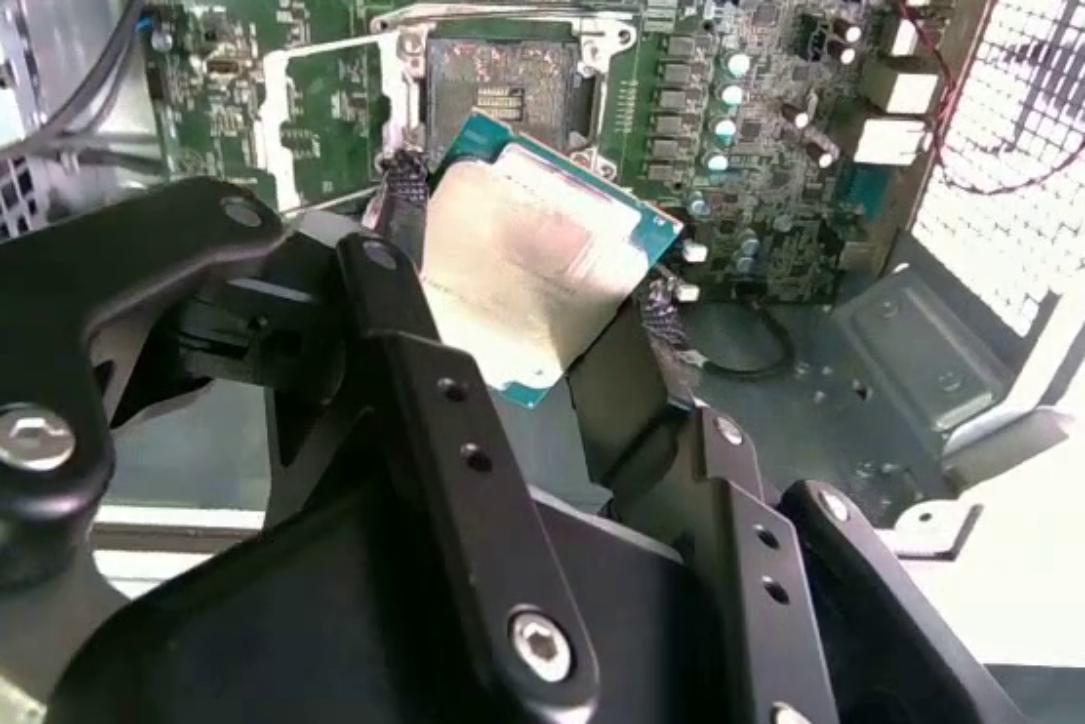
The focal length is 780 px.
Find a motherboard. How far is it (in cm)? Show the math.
Location: (680, 20)
Edge pixels: (149, 79), (937, 79)
Size in pixels = 937 - 149 = 788 px
True size ≈ 30.1 cm
Distance = focal length * true size / size in pixels = 780 * 30.1 / 788 = 29.8 cm
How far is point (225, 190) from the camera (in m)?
0.106
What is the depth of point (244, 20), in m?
0.300
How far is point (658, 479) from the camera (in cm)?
11.8
